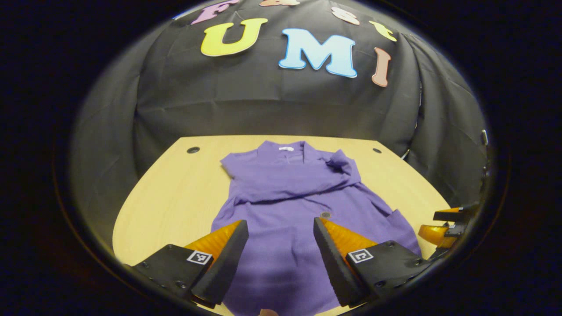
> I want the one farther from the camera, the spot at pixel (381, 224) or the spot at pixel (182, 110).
The spot at pixel (182, 110)
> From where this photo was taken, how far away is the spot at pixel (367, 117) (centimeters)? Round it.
Around 67 cm
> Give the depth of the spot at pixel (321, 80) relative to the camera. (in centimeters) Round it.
Around 55 cm
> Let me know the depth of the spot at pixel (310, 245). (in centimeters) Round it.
Around 19 cm
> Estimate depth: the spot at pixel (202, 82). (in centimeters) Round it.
Around 54 cm
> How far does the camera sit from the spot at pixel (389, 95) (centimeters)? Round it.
Around 58 cm
